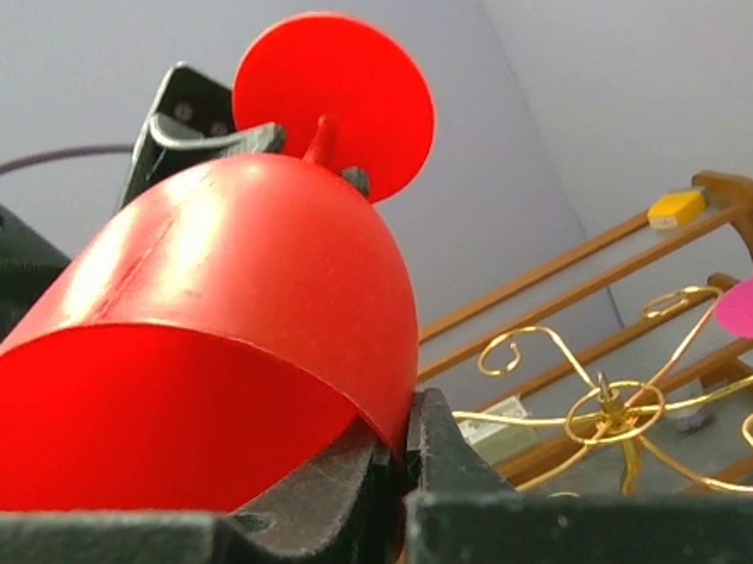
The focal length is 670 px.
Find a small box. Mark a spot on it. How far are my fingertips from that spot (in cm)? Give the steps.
Where the fingertips would meet: at (422, 392), depth ≈ 14.9 cm
Small box: at (674, 210), depth ≈ 63.6 cm
Forward = object depth − fingertip depth = 63.6 − 14.9 = 48.7 cm
Right of the fingertips ≈ 23.0 cm
Down from the fingertips ≈ -11.9 cm
Straight-line distance = √(forward² + right² + down²) = √(48.7² + 23.0² + (-11.9)²) = 55.2 cm
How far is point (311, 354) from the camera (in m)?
0.105
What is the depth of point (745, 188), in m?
0.610
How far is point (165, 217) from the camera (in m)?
0.121
